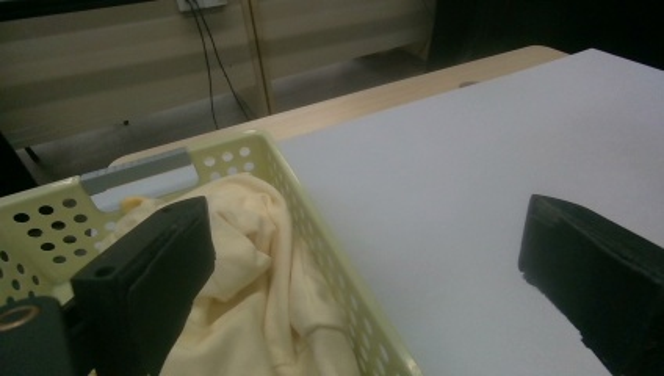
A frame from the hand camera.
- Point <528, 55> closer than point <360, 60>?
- yes
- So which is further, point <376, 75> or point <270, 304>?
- Point <376, 75>.
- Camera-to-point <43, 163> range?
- Its depth is about 142.5 cm.
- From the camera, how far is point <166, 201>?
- Somewhere near 28.2 cm.
